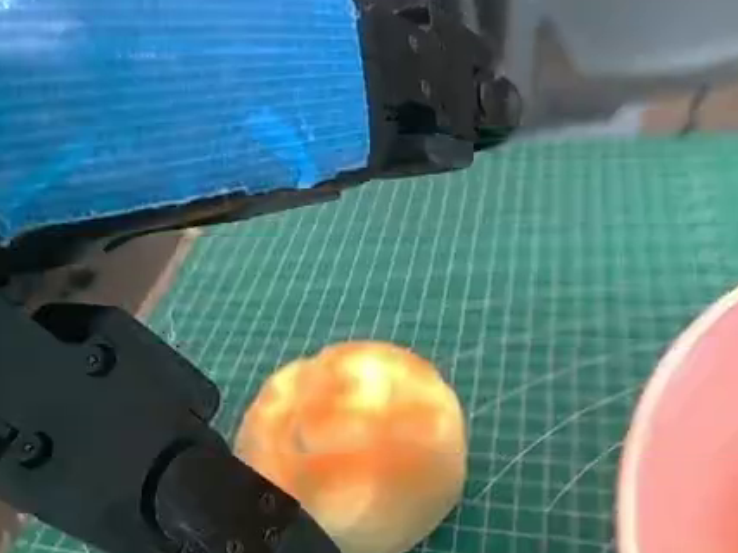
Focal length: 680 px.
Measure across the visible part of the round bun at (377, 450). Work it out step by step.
Physical size: about 7.7 cm
Opposite edges: (287, 363), (447, 518)
Size in pixels = sqrt((447 - 287)^2 + (518 - 363)^2) = 223 px
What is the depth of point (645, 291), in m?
0.294
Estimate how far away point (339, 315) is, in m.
0.314
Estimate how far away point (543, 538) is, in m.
0.224
